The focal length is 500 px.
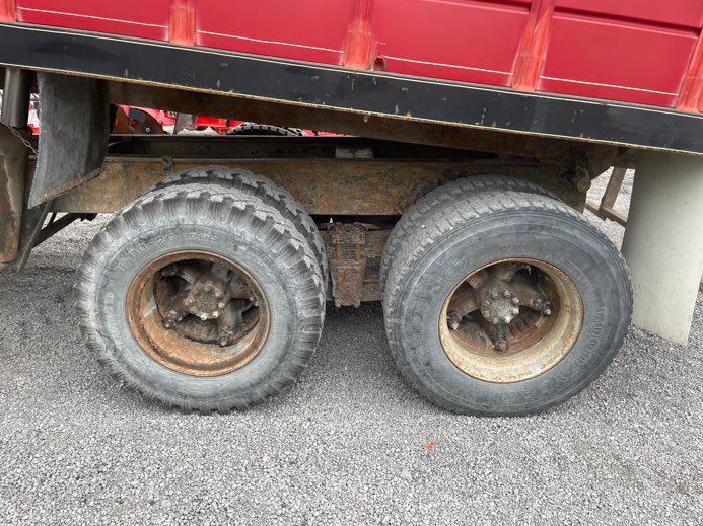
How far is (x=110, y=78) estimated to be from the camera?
2014mm

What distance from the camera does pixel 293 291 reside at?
2426 mm

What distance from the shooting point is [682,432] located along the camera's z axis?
8.85 feet

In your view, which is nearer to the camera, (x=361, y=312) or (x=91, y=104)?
(x=91, y=104)

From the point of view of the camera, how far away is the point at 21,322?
3.36 metres

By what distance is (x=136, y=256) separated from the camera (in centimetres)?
237

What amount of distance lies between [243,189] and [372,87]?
898 millimetres

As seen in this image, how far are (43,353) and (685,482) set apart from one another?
11.7ft

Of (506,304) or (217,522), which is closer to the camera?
(217,522)

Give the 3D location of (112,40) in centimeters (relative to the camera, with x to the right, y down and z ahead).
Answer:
(-93, -86, 195)

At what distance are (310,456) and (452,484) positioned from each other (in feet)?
2.21

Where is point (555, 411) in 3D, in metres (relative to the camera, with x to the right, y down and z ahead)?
(1.14, 0.83, 2.80)

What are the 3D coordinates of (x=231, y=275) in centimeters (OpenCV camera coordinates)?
(-65, 7, 272)

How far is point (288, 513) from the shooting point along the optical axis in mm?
2117

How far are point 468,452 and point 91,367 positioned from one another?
2.18 m

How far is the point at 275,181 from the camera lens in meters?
2.85

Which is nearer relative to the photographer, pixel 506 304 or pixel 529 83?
pixel 529 83

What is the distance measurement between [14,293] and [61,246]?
104cm

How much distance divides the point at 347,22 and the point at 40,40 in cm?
119

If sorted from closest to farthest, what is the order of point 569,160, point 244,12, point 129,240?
point 244,12
point 129,240
point 569,160

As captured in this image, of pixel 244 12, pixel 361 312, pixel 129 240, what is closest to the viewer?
pixel 244 12

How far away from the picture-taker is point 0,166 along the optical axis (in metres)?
2.70

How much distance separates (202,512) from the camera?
2090 mm
